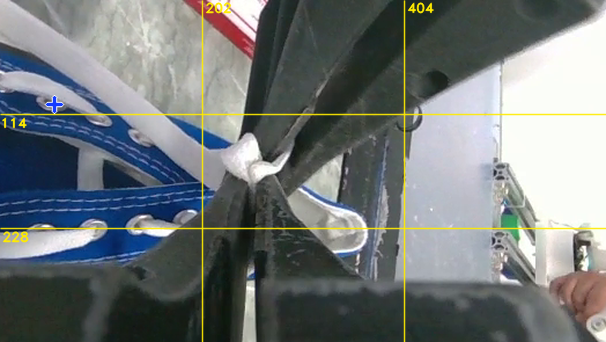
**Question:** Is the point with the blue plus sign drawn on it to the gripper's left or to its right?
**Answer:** Left

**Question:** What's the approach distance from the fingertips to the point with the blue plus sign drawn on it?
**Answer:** Approximately 27 millimeters

